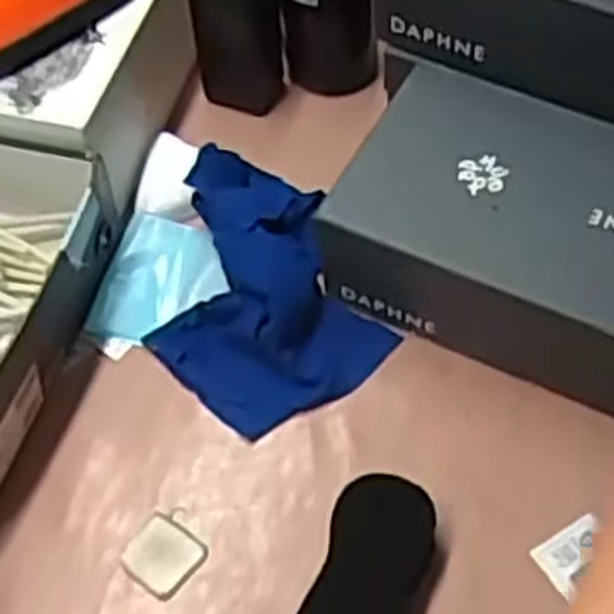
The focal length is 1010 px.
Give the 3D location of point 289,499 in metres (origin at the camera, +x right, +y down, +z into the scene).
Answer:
(-0.011, 0.124, 0.654)

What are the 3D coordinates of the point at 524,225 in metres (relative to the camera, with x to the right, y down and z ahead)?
(0.141, -0.053, 0.643)

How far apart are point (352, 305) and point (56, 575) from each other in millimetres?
262

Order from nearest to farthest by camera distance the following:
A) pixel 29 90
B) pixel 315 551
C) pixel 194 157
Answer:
1. pixel 315 551
2. pixel 29 90
3. pixel 194 157

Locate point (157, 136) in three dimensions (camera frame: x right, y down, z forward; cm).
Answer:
(-11.3, -12.9, 78.4)

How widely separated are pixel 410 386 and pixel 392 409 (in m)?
0.021

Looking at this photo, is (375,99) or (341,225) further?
(375,99)

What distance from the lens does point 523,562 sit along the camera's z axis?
0.613 metres

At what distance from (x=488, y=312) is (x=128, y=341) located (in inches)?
9.86

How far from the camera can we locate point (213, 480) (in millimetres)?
662

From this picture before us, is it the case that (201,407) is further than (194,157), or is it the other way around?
(194,157)

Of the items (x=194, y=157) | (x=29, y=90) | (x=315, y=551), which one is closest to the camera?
(x=315, y=551)

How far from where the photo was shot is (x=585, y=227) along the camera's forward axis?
0.638 metres

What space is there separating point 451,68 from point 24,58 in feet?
0.961

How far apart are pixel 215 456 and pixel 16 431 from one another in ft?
0.406

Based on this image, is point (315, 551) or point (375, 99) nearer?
point (315, 551)

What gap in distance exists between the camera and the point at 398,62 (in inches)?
29.18

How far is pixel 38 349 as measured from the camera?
67.3cm

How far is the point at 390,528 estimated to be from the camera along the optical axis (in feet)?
2.009

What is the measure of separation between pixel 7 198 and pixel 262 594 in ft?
1.109

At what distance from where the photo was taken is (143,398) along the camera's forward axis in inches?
27.39

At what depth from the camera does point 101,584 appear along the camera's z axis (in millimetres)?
628

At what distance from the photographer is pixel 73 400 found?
2.273 ft
